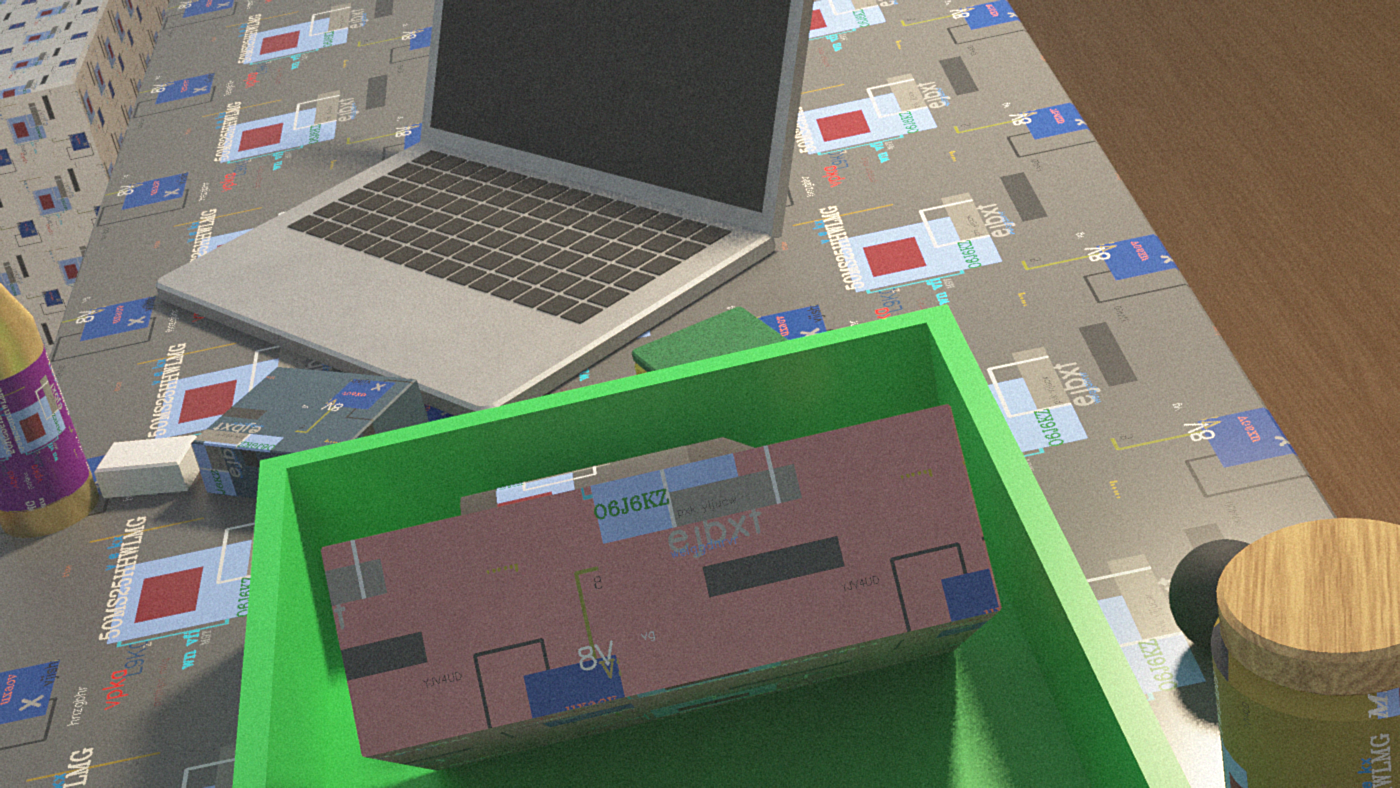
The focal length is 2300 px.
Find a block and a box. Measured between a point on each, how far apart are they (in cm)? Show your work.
Block: at (147, 467), depth ≈ 111.8 cm
Box: at (300, 421), depth ≈ 110.1 cm
Gap in the image plane ≈ 8.0 cm
Depth gap = 111.8 − 110.1 = 1.7 cm
Straight-line distance = √(gap in the image plane² + depth gap²) = √(8.0² + 1.7²) = 8.2 cm
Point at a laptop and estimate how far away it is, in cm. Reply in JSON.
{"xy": [534, 198], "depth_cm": 132.0}
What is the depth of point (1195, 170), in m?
2.666
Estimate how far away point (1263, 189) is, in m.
2.593
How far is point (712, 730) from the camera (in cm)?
87.8
